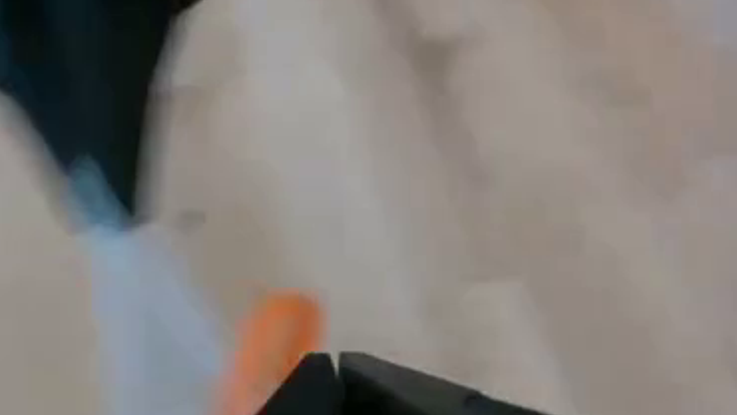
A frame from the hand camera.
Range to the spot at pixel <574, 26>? 14.6 inches
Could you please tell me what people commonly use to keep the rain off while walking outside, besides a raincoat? An umbrella
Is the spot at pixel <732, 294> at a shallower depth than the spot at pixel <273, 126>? yes
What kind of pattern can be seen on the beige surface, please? Soft, blurry streaks
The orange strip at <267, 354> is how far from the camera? 10.6 inches
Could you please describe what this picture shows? It is a blurry close-up of a pale beige surface with soft streaks, with a dark shape and a pale bluish-white area on the left, and an orange object and a black, angular gripper part at the bottom.
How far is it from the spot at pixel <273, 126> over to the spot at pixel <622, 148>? 6.7 inches
